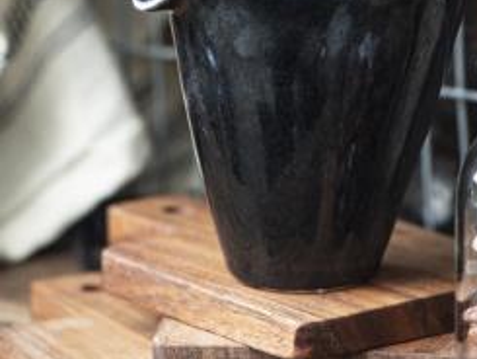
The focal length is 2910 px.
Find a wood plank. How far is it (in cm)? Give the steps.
Location: (287, 315)
Opposite edges: (104, 279), (450, 307)
Size in the image = sqrt((450 - 104)^2 + (307 - 279)^2) = 347 px
Actual size: about 12.6 cm
Depth = focal length * actual size / size in the image = 2910 * 12.6 / 347 = 105.7 cm
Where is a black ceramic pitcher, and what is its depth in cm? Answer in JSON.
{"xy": [306, 88], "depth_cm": 101.1}
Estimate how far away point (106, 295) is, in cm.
114.5
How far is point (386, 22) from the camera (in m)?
1.01
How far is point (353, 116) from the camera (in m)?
1.02
